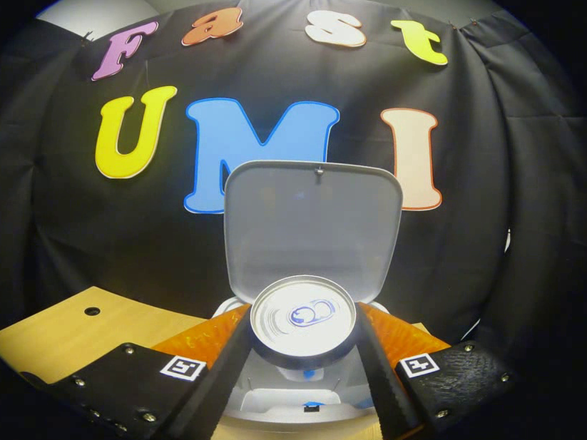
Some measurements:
Query: The surface at [365, 236] vs the surface at [145, 147]: is the first one nearer the camera?
Result: yes
Query: Distance from camera to the surface at [162, 307]: does it exceed 10in?
Result: yes
Query: Give me the range from the camera to the surface at [326, 229].
Result: Roughly 10.0in from the viewpoint.
Query: What's the range from the camera to the surface at [372, 78]?
Result: I'd estimate 17.5in.
Query: From the camera, how far is the surface at [246, 179]?
Result: The depth is 9.2in.
Query: Let me know the depth of the surface at [244, 154].
Result: The surface at [244, 154] sits about 18.5in away.
